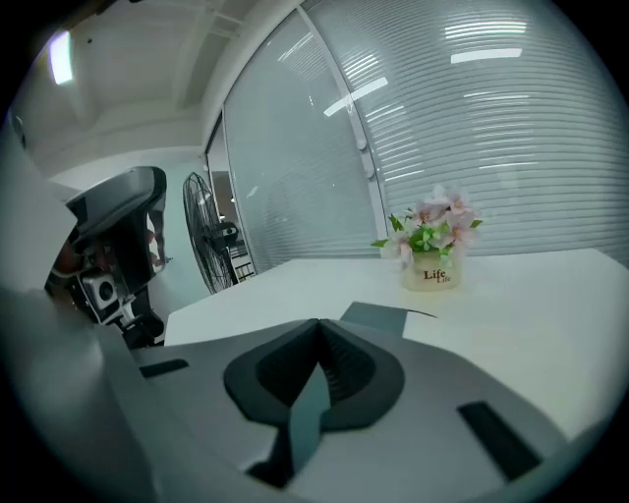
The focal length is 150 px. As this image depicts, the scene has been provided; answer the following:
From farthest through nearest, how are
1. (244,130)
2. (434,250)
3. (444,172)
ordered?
(244,130), (444,172), (434,250)

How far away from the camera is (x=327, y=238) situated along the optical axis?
2.090ft

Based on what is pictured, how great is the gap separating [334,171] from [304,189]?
0.560ft

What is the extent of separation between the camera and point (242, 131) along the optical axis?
0.80m

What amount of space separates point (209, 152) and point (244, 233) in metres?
1.45

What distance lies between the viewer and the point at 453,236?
18.4 cm

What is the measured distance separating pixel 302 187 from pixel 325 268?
0.38m

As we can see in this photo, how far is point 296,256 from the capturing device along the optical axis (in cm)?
80.4

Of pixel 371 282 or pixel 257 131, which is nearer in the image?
pixel 371 282

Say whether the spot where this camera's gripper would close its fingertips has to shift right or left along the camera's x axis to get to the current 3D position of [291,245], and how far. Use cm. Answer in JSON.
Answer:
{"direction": "left", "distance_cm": 13.7}

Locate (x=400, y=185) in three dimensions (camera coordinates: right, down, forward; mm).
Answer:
(251, -190, 397)

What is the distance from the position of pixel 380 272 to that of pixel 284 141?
0.70 m

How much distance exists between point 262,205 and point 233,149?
1.922 ft

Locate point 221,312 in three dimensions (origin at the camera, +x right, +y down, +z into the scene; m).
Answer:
(-0.265, 0.180, 0.348)

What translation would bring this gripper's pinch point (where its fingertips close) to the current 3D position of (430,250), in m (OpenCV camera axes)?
(0.200, -0.049, 0.112)

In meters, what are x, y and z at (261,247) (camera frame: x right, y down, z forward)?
(-0.397, -0.005, 1.017)

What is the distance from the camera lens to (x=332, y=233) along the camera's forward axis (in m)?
0.61

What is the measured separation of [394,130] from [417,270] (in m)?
0.41

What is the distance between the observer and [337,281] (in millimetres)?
394

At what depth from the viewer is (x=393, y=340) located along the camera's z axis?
6.7 centimetres

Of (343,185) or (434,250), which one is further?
(343,185)

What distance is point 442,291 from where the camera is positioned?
22.2 centimetres

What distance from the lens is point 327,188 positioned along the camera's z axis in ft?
1.84

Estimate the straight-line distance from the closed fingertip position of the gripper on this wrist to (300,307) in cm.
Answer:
22.0

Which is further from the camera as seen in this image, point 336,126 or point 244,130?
point 244,130

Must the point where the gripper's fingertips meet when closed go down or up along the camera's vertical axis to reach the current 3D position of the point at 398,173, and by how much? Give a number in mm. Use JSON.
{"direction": "up", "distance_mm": 278}

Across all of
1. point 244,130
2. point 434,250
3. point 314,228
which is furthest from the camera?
point 244,130
